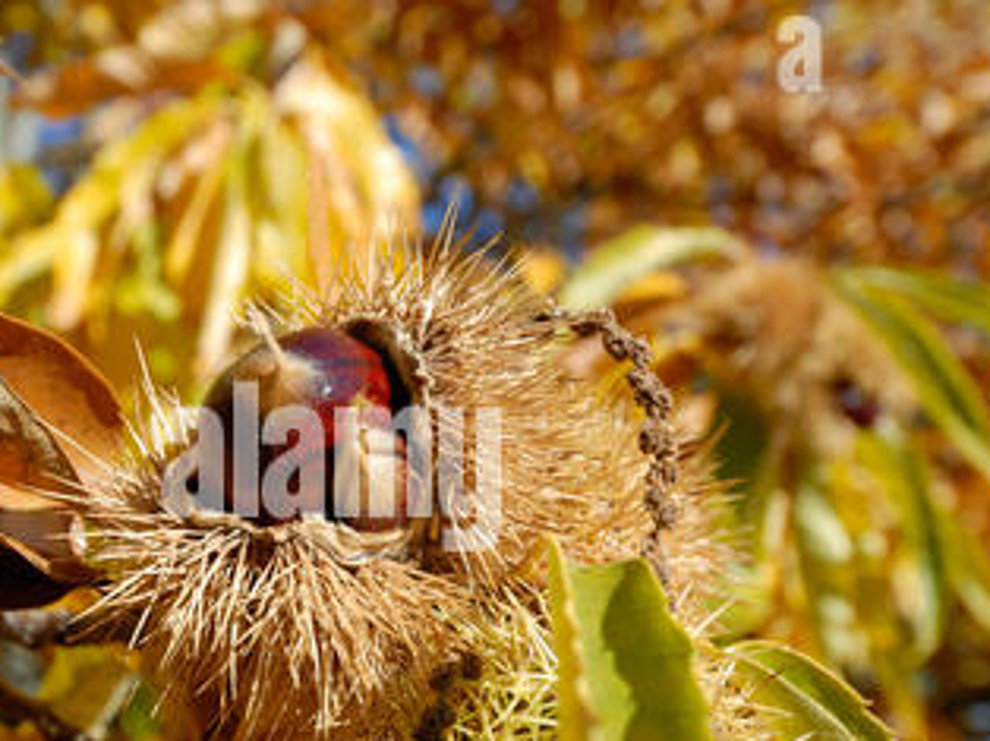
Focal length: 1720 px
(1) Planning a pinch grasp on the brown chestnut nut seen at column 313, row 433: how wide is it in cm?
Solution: 2.8 centimetres
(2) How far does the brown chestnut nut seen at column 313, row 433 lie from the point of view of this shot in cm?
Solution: 21.7 centimetres
